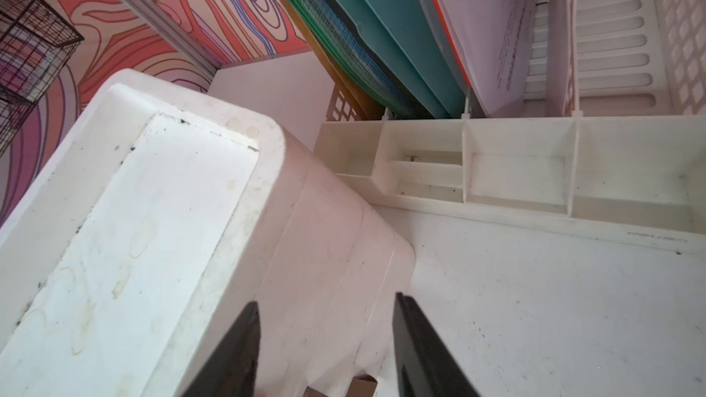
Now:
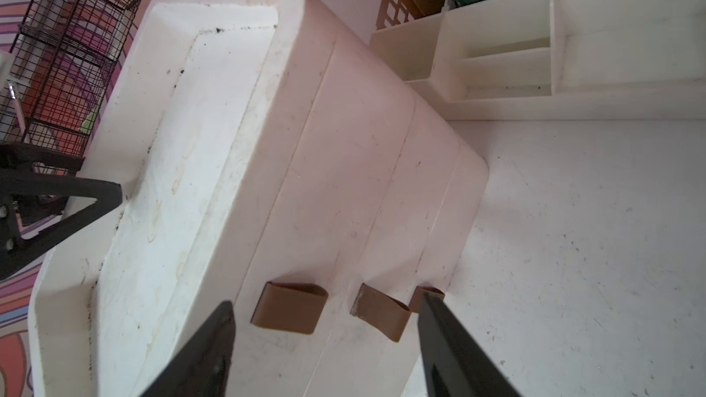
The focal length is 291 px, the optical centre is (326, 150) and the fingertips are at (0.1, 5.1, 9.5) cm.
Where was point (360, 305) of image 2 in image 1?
out of view
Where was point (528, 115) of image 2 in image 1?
[446, 212]
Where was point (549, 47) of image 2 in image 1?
[461, 166]
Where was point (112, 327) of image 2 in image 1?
out of view
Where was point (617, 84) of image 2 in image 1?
[507, 200]
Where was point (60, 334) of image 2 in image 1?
out of view
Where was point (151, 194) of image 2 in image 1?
[80, 290]
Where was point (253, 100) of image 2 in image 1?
[229, 229]
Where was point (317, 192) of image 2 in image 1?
[278, 311]
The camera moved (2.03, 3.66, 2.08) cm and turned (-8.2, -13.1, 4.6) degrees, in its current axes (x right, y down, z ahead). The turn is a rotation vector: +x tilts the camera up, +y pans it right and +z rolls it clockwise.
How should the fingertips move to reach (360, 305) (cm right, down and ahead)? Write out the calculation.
Match in image 1: out of view, so can't triangulate
Estimated depth: about 18.7 cm
Right of the camera: about 2.2 cm
Down from the camera: about 9.3 cm
Offset = (right, down, depth) - fingertips = (2.2, 9.3, 18.7) - (0.1, 5.1, 9.5) = (2.1, 4.2, 9.2) cm
Is that point where the fingertips would close? no
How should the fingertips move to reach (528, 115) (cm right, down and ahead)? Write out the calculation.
Match in image 1: (446, 212)
Lens distortion: small, but non-square pixels can throw off triangulation
Estimated depth: about 26.5 cm
Right of the camera: about 18.5 cm
Down from the camera: about -3.0 cm
Offset = (right, down, depth) - fingertips = (18.5, -3.0, 26.5) - (0.1, 5.1, 9.5) = (18.4, -8.1, 17.0) cm
Is that point where the fingertips would close? no
